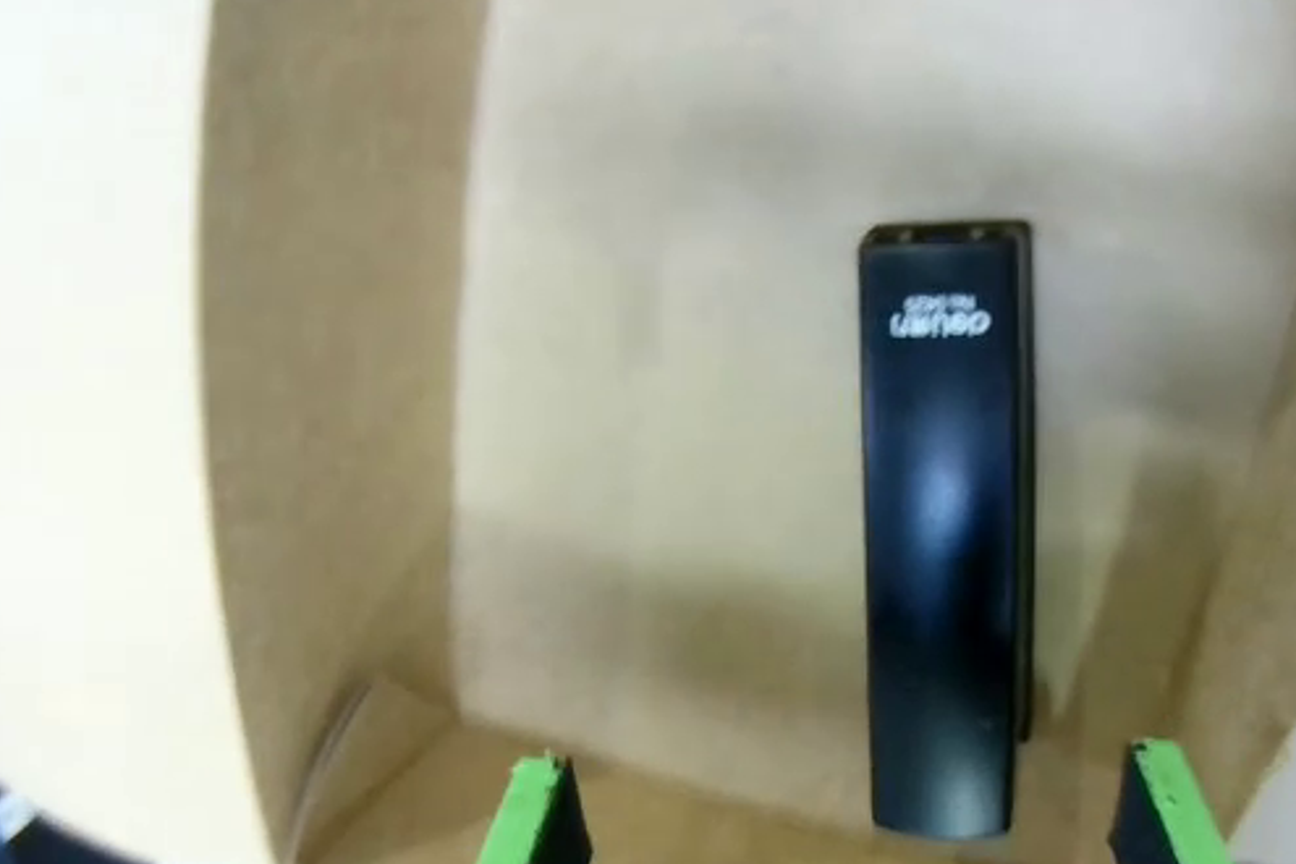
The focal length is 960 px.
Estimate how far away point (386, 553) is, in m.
0.210
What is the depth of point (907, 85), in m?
0.175
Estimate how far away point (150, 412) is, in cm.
14.2
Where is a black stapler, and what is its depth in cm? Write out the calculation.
Location: (946, 558)
Opposite edges: (865, 533), (1032, 530)
Apparent size = sqrt((1032 - 865)^2 + (533 - 530)^2) = 167 px
True size: about 3.1 cm
Depth = focal length * true size / apparent size = 960 * 3.1 / 167 = 17.8 cm
